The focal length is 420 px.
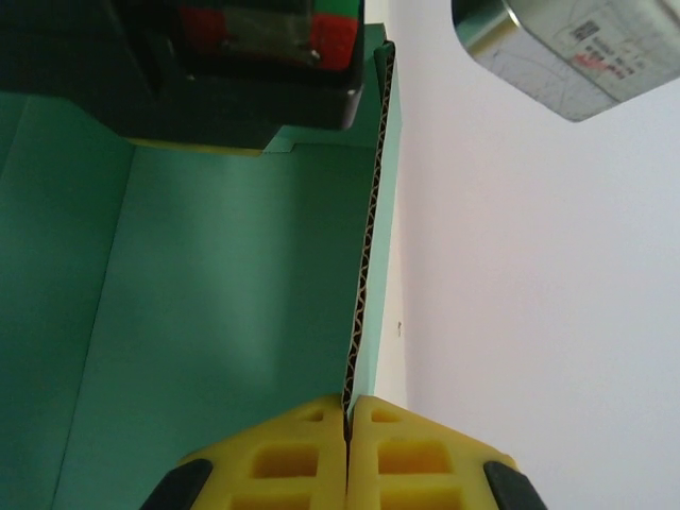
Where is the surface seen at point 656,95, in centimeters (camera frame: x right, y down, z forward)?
(30.0, -15.2, 39.2)

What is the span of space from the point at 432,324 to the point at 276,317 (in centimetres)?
45.6

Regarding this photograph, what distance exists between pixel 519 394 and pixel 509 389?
13 mm

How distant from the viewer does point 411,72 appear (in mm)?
481

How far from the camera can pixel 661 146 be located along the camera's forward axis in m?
0.40

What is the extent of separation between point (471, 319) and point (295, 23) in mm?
527

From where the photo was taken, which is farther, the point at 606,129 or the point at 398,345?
the point at 398,345

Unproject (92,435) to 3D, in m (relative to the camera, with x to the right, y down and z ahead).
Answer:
(-0.081, 0.059, 0.133)

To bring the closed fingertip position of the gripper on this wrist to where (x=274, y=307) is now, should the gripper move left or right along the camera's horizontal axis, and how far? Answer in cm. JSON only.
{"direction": "left", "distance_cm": 2.3}

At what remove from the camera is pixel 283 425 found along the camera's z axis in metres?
0.07

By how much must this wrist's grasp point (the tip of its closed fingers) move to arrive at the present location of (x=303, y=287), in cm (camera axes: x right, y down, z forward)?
(-1.3, -2.5, 4.1)

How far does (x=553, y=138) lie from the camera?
43.9cm

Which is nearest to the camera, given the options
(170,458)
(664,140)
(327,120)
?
(327,120)

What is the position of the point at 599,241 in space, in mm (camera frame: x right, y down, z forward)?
(280, -14, 447)

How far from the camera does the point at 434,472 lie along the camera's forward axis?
69 mm

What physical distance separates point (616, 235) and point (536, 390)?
0.713 ft

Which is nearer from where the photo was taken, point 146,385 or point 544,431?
point 146,385

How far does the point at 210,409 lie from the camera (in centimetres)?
13.2

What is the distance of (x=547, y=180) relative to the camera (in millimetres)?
452

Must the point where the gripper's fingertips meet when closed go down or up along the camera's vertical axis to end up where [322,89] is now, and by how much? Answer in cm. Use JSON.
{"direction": "up", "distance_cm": 5.9}

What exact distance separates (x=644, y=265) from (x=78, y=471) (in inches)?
20.05

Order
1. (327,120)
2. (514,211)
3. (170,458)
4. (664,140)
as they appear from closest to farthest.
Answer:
(327,120) < (170,458) < (664,140) < (514,211)

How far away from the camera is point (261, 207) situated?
0.14 m

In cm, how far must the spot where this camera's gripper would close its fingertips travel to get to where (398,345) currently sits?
43.5

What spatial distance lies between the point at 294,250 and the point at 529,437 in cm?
54.6

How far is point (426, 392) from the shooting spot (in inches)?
23.42
